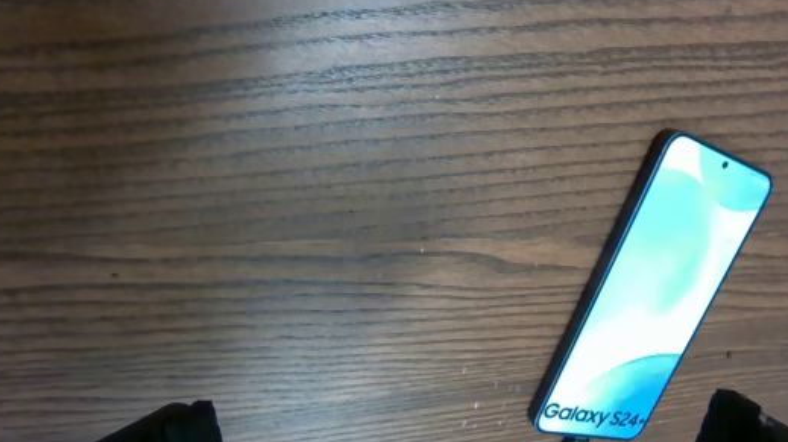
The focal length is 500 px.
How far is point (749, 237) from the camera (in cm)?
26.3
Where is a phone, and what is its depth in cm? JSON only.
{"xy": [702, 192], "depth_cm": 22.7}
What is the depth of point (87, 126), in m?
0.145
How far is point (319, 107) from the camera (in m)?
0.166
